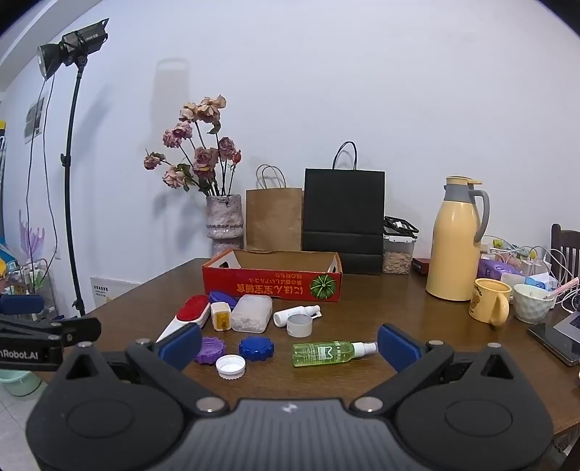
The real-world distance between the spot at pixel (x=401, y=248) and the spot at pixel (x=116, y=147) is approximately 1346 millimeters.
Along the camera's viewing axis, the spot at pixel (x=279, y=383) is 337 millimeters out.
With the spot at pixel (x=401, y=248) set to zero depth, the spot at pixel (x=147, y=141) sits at 173 millimeters.
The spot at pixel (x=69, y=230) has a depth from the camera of 777 millimeters.
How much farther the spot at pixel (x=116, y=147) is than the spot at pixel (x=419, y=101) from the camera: 243 millimeters.
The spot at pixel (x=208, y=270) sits 633 millimeters from the camera.
